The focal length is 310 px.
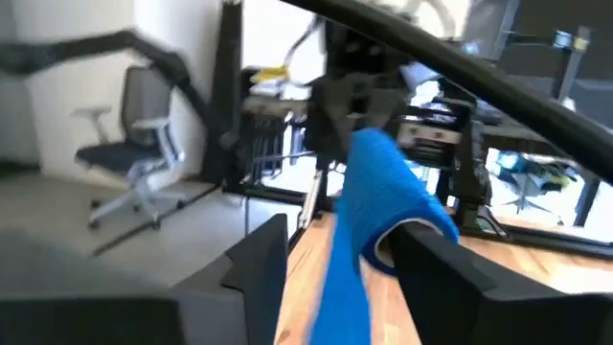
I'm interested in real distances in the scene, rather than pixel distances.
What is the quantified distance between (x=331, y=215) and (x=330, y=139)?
1.939ft

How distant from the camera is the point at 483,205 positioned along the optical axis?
2.344 feet

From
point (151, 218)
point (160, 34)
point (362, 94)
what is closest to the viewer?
point (362, 94)

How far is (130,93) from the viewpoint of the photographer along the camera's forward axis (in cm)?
220.3

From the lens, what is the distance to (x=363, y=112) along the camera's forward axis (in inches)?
8.97

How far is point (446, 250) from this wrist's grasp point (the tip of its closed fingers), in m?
0.040

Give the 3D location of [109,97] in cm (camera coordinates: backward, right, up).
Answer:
(-256.1, -169.6, 64.2)

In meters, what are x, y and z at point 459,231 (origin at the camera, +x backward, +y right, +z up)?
(-0.722, 0.344, -0.135)

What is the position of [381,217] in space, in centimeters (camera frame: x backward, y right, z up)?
(-9.8, 2.2, -1.4)

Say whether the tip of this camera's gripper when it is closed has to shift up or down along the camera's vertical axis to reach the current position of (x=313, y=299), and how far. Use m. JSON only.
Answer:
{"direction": "down", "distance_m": 0.174}

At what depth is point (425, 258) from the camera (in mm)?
78

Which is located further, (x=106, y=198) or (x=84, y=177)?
(x=84, y=177)

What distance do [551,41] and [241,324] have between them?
156.5cm

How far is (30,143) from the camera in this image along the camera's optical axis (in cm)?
294.5

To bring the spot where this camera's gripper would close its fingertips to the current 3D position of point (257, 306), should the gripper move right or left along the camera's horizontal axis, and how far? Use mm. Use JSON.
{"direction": "left", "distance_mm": 23}

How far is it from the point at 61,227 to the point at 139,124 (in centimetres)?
87.4

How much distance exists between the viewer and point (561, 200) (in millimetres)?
2648

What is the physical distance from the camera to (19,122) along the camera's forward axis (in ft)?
9.465

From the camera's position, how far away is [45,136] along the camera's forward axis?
9.409 feet

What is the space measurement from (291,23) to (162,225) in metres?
1.924

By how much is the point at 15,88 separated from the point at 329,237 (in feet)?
11.699

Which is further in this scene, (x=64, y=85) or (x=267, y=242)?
(x=64, y=85)

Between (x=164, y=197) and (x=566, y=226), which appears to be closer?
(x=566, y=226)

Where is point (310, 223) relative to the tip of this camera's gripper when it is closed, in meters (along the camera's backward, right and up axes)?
(-0.619, -0.014, -0.098)

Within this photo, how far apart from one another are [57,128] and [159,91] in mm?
1339

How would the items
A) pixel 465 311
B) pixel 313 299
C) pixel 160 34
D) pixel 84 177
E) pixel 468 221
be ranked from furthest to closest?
pixel 84 177 → pixel 160 34 → pixel 468 221 → pixel 313 299 → pixel 465 311

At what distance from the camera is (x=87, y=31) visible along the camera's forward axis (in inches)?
94.71
